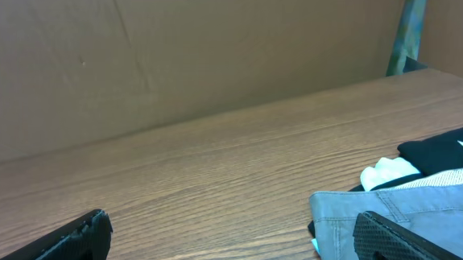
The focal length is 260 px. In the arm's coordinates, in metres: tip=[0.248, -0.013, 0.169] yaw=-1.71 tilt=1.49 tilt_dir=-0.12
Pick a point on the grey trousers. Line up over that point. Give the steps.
Grey trousers: at (444, 212)
Going straight down, the gripper lands: below the image
Error right in the image ≈ 0.181 m
Error up in the image ≈ 0.116 m
Image right, in the arm's axes = (cos(yaw), sin(yaw)) = (cos(-1.71), sin(-1.71)) = (-0.139, -0.990)
Image up, in the arm's axes = (-sin(yaw), cos(yaw)) = (0.990, -0.139)
Move = error right × image right + error up × image up = 0.181 × (-0.139, -0.990) + 0.116 × (0.990, -0.139) = (0.090, -0.195) m
New position = tip + move = (0.248, -0.013) + (0.090, -0.195) = (0.338, -0.208) m
Distance to move = √(0.090² + (-0.195)²) = 0.215 m
Lined up to begin with (within 0.02 m)? 0.215 ≥ 0.02, so no
